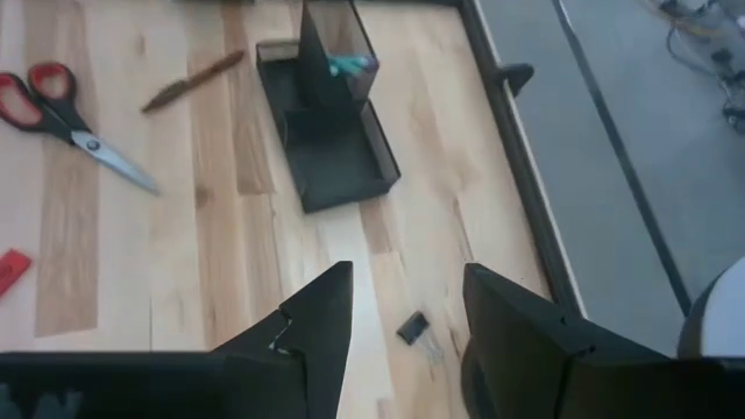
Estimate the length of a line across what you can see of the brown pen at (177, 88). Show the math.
Physical size ≈ 14.1 cm
Opposite edges: (141, 110), (245, 50)
Size in the image = √((245 - 141)² + (110 - 50)²) = 120 px
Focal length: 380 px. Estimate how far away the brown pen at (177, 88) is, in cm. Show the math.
Distance from the camera = focal length · physical size / size in the image = 380 · 14.1 / 120 = 44.6 cm
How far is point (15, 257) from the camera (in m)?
0.33
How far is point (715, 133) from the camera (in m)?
2.11
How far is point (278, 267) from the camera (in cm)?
39.5
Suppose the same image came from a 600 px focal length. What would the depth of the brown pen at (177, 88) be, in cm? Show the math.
Distance from the camera = focal length · physical size / size in the image = 600 · 14.1 / 120 = 70.5 cm
